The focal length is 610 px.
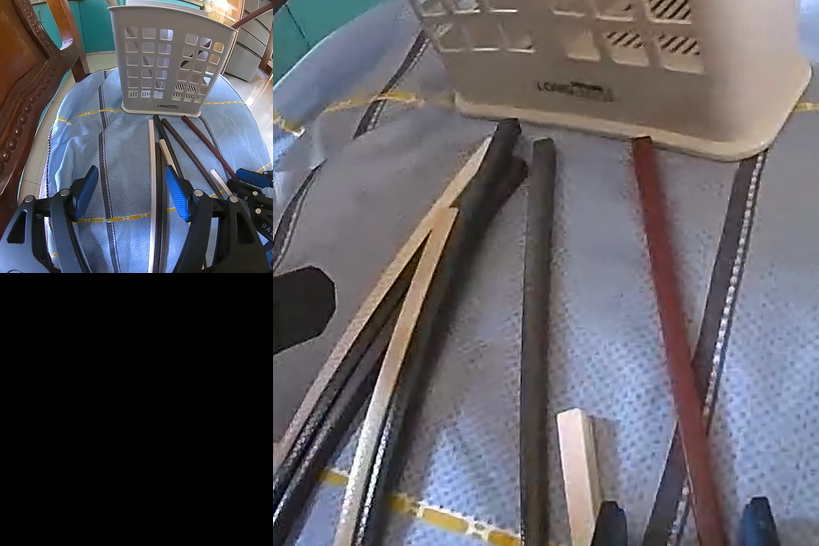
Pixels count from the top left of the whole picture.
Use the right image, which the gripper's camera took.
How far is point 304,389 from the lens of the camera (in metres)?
0.190

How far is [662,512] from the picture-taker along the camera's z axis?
4.93 inches

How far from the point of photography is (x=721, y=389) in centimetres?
13.8

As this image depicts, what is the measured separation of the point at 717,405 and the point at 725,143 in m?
0.086

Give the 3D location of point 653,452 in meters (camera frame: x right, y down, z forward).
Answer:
(0.024, 0.041, 0.135)

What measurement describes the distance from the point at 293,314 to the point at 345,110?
153mm

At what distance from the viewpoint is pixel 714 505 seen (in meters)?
0.121

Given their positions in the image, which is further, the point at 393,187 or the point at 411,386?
the point at 393,187

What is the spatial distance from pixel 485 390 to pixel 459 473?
24 millimetres

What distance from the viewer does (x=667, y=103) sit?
0.182 m

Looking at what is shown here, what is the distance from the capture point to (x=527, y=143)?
217mm

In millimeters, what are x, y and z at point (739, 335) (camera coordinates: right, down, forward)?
(47, 15, 144)

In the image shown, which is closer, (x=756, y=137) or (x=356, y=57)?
(x=756, y=137)

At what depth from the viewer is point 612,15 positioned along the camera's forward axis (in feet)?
0.543

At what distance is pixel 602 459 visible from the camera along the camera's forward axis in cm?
13.9

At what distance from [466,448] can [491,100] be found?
13.5 cm

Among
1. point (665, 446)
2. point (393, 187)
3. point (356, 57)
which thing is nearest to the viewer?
point (665, 446)
